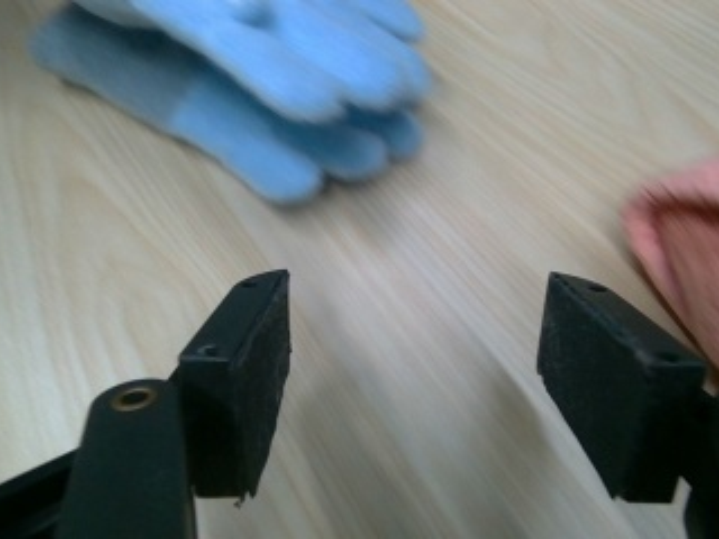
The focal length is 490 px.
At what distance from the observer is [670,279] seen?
0.382 feet

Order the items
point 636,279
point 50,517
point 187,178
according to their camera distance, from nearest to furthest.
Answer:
point 50,517, point 636,279, point 187,178

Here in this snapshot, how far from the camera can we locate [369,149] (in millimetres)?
140

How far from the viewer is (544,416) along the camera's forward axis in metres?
0.111

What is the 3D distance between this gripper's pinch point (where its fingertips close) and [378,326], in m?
0.015

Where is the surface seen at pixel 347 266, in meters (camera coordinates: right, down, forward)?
(-0.003, -0.001, 0.133)

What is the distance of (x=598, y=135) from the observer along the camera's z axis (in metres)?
0.158

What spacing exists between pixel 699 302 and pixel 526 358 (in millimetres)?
38

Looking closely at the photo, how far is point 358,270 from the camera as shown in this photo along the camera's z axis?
133 millimetres

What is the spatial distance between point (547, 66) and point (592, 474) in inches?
5.56

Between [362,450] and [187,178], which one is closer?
[362,450]

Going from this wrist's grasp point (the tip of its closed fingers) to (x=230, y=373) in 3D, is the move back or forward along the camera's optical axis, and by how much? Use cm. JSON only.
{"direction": "back", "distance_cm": 4.9}

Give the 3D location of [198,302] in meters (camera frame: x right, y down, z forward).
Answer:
(-0.042, 0.008, 0.128)

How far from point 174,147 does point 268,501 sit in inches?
4.40

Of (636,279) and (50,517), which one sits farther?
(636,279)

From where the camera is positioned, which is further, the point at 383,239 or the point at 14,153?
the point at 14,153

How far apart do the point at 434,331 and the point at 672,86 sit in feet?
0.434

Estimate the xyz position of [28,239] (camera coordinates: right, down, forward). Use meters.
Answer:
(-0.094, -0.009, 0.140)

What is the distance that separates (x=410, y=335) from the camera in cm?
12.2

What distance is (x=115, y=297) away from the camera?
0.130 meters

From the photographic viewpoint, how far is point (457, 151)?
0.508ft

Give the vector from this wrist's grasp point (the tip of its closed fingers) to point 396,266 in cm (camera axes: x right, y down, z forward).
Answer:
(-0.1, -0.7, 2.1)

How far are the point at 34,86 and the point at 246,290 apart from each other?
0.492 ft

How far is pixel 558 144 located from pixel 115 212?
138 millimetres

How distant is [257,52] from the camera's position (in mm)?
113

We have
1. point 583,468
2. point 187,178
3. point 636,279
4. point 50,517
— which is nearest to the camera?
point 50,517

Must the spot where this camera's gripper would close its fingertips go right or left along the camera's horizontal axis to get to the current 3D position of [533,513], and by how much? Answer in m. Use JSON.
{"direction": "right", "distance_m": 0.026}
